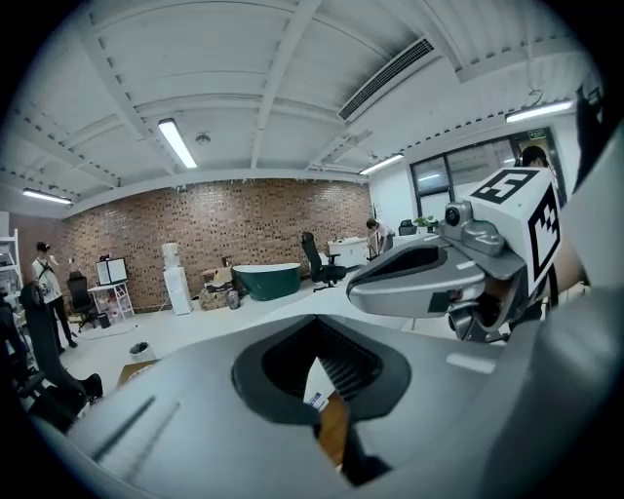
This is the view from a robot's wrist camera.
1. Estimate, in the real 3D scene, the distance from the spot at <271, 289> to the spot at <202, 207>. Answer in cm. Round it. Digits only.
234
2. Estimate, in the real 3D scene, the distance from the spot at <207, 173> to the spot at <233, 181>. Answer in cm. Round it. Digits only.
62
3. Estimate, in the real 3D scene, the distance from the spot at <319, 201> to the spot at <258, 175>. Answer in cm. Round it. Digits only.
174
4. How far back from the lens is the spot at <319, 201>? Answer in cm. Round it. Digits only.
405
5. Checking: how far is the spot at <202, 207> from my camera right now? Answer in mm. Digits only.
2675
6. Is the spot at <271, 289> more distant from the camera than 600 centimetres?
No
